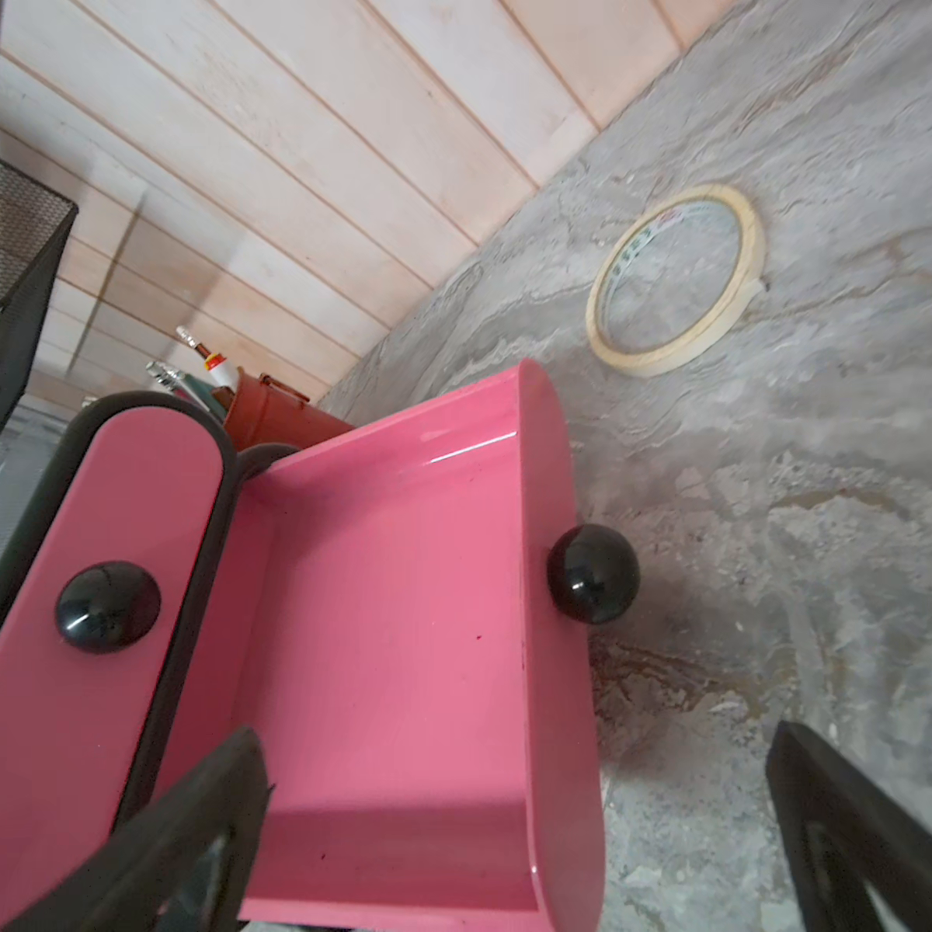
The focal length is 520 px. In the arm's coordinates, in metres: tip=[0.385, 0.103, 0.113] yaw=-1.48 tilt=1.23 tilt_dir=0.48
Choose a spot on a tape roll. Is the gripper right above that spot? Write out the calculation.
Tape roll: at (680, 351)
Spot straight below the gripper: (777, 788)
Gap right in the picture ≈ 0.002 m
Gap up in the picture ≈ 0.156 m
Picture right, in the arm's axes = (cos(yaw), sin(yaw)) = (cos(-1.48), sin(-1.48)) = (0.091, -0.996)
Picture up, in the arm's axes = (-sin(yaw), cos(yaw)) = (0.996, 0.091)
Move = gap right × picture right + gap up × picture up = 0.002 × (0.091, -0.996) + 0.156 × (0.996, 0.091) = (0.156, 0.012) m
New position = tip + move = (0.385, 0.103) + (0.156, 0.012) = (0.541, 0.115) m
Length of the move = √(0.156² + 0.012²) = 0.156 m
Lined up (within 0.02 m)? 0.156 ≥ 0.02, so no
